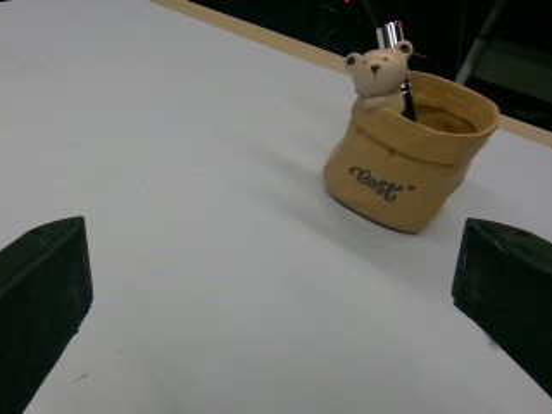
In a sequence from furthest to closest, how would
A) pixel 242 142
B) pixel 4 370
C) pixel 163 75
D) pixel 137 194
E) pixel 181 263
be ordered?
1. pixel 163 75
2. pixel 242 142
3. pixel 137 194
4. pixel 181 263
5. pixel 4 370

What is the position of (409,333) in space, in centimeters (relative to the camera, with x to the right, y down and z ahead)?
(6.7, 6.5, 19.8)

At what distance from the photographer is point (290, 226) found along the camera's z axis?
243mm

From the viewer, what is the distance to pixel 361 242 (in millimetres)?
241

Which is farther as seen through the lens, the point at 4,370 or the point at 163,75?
the point at 163,75

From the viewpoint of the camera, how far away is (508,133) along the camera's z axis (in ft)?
1.184

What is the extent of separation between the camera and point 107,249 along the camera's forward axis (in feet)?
0.687

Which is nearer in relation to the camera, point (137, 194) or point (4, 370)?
point (4, 370)

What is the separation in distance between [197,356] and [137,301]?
4.4 cm

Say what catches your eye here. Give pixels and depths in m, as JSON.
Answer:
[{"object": "cream bear figurine", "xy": [378, 73], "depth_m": 0.199}]

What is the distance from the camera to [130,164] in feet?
0.875

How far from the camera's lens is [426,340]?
0.197 meters

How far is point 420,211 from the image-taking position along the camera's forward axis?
0.234 meters

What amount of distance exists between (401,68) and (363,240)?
102 mm

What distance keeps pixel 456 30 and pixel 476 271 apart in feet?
6.246

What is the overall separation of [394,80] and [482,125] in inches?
2.57

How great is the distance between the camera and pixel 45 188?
0.238 meters

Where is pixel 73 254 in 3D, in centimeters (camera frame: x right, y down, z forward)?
(-4.2, 1.0, 7.4)
